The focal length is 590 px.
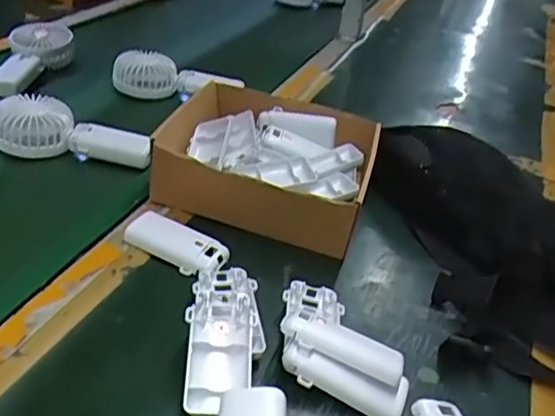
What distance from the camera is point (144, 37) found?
3.943 ft

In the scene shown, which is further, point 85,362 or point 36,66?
point 36,66

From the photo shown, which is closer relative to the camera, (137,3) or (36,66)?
(36,66)

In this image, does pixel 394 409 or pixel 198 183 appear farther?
pixel 198 183

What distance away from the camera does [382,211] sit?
0.675 metres

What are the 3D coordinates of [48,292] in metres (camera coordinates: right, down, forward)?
(-0.184, 0.068, 0.477)

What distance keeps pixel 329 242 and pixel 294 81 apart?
24.93 inches

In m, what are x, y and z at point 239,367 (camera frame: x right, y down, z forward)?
(-0.027, 0.115, 0.426)

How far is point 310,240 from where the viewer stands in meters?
0.583

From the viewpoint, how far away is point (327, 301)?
52.1 centimetres

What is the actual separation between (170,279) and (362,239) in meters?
0.215

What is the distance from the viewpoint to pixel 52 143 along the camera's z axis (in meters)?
0.682

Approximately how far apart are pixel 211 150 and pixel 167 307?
20.6cm

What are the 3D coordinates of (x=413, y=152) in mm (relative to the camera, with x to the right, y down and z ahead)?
(159, -65, 694)

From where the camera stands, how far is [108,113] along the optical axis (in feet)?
3.039

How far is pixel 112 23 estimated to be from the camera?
1.179 metres

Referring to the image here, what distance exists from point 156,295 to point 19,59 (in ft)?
1.751

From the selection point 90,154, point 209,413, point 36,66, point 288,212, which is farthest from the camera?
point 36,66

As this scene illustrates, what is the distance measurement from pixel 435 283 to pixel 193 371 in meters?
0.245

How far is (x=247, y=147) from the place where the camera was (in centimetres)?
65.1

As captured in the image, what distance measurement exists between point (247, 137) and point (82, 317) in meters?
0.285

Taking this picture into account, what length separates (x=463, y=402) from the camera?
456mm

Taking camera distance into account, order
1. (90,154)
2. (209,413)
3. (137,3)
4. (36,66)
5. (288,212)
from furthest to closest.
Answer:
(137,3), (36,66), (90,154), (288,212), (209,413)
